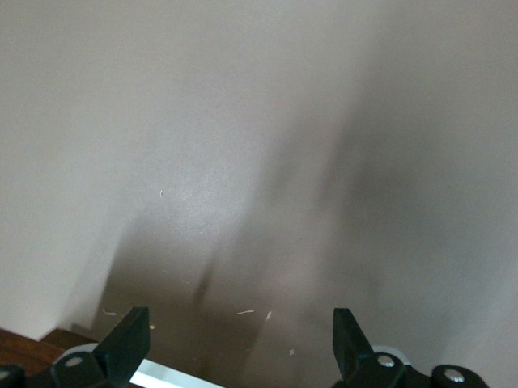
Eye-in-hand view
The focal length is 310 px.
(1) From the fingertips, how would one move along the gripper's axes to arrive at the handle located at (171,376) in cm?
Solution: 8.2 left, 13.4 down and 14.2 forward
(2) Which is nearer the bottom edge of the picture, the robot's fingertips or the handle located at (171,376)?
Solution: the handle located at (171,376)
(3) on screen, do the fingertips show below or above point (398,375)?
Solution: above
